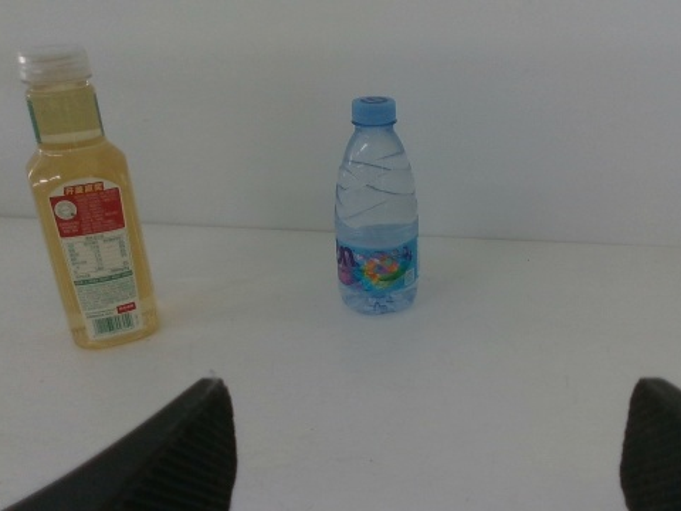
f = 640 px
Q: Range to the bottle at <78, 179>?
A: 40.9 cm.
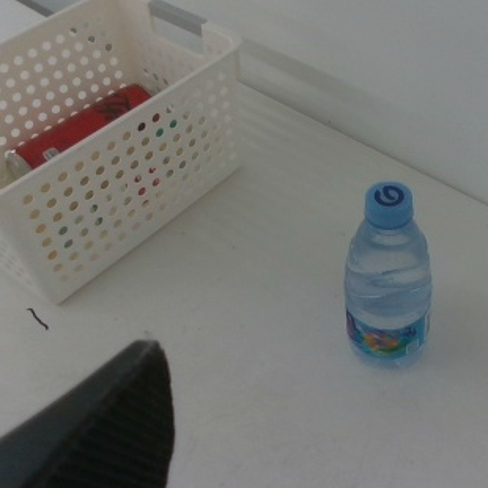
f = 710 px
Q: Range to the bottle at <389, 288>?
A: 47.8 cm.
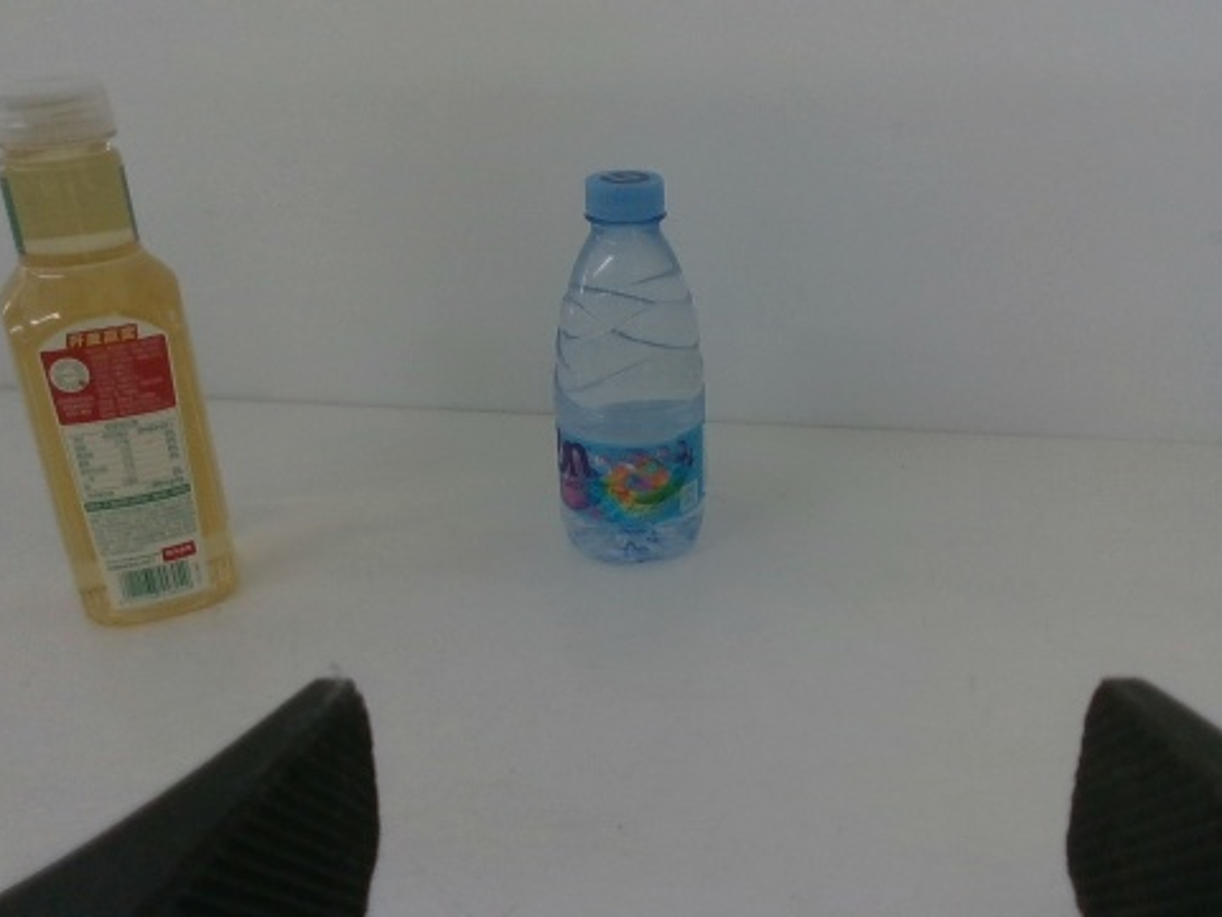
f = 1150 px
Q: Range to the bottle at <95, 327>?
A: 40.9 cm.
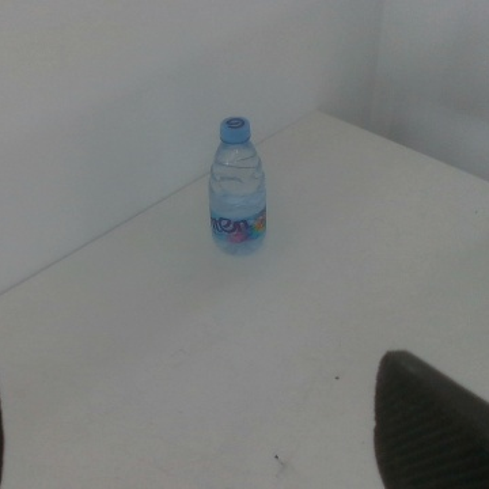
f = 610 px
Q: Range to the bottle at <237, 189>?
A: 65.5 cm.
